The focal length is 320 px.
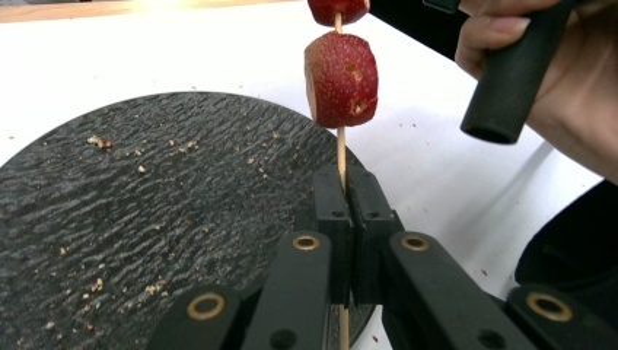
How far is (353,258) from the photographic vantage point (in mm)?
81

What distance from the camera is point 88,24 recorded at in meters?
0.33

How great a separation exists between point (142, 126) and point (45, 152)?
54mm

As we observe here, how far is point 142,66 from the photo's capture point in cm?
29.0

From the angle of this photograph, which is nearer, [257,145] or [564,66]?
[564,66]

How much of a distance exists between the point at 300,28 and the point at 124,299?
14.98 inches

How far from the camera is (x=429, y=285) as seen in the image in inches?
2.28

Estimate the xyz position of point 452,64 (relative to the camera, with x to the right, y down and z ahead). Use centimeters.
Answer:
(19.5, -15.0, 42.8)

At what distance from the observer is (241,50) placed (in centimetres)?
34.8

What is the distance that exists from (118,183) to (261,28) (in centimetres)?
28.8

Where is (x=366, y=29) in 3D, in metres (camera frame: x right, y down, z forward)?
(0.083, -0.212, 0.460)

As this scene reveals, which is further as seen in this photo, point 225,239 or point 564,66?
point 225,239

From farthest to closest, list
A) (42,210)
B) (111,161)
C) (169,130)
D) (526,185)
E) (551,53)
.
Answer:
(526,185) → (169,130) → (111,161) → (42,210) → (551,53)

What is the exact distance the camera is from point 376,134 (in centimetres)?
28.6

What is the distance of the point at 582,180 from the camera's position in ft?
0.96

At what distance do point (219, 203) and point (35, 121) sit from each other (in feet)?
0.49

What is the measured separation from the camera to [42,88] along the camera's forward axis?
24.5 cm

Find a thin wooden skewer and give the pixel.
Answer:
(340,153)
